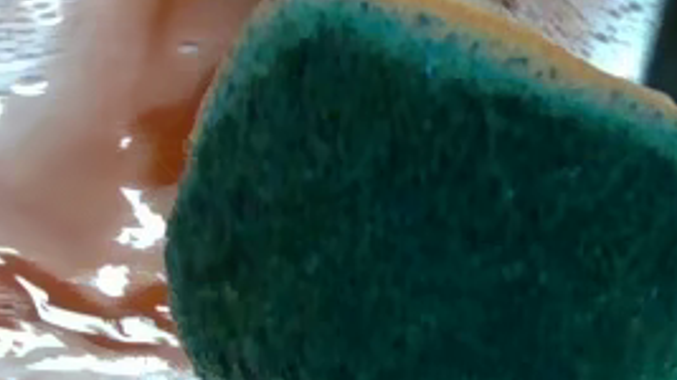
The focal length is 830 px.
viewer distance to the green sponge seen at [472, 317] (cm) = 7.4
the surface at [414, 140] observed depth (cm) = 7.3
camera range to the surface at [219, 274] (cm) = 8.0
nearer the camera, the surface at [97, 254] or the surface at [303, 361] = surface at [303, 361]
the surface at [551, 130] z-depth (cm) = 7.2
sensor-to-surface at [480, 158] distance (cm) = 7.2
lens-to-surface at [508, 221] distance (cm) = 7.2
